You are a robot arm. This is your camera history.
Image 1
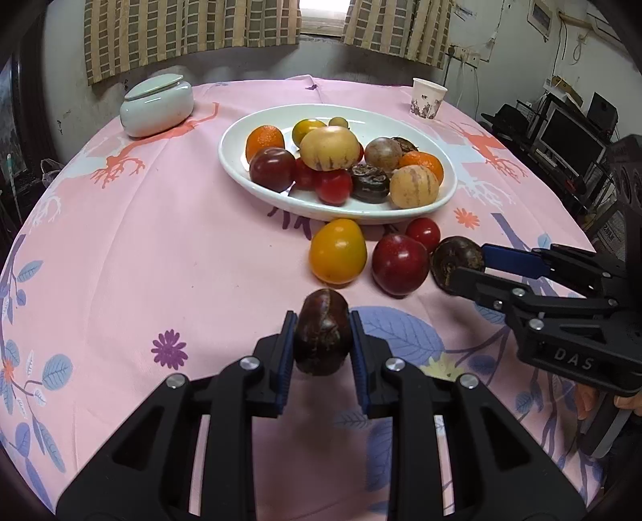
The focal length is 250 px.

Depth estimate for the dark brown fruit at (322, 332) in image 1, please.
9.8 cm

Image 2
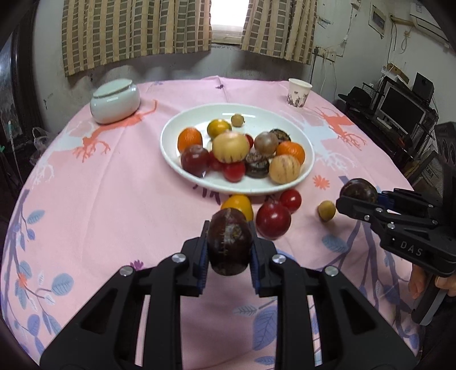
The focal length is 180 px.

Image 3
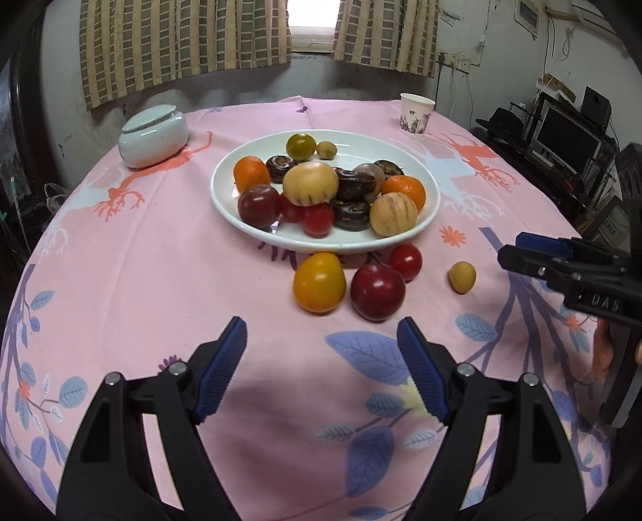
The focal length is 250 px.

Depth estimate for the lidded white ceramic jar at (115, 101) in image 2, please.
30.7 cm

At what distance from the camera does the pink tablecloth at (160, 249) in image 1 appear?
16.6 cm

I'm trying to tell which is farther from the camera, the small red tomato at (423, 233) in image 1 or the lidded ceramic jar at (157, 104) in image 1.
the lidded ceramic jar

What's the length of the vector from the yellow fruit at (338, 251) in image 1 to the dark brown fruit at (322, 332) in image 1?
6.2 cm

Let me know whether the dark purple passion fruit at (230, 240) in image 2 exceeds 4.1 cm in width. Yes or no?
no

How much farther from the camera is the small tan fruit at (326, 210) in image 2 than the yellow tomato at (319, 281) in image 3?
4.0 cm

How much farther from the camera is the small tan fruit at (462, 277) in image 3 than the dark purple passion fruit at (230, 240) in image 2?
9.4 cm

